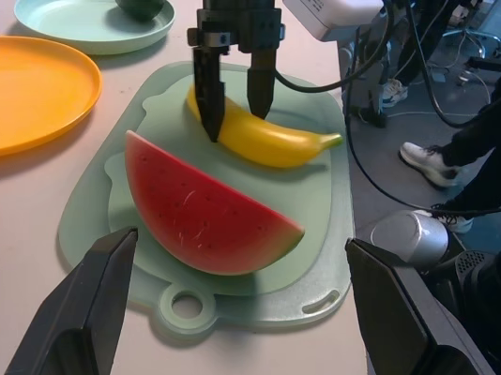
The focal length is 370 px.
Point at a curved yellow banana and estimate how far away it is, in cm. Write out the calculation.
Location: (268, 144)
Edges: (222, 124), (317, 155)
Span in pixels = sqrt((317 - 222)**2 + (155 - 124)**2) = 100 px
True span ~ 9.0 cm
Depth = focal length * true span / span in pixels = 370 * 9.0 / 100 = 33.3 cm
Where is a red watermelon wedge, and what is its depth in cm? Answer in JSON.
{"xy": [218, 230], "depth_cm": 21.8}
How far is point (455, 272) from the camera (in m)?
0.43
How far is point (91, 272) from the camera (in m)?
0.09
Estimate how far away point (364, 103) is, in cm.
180.5
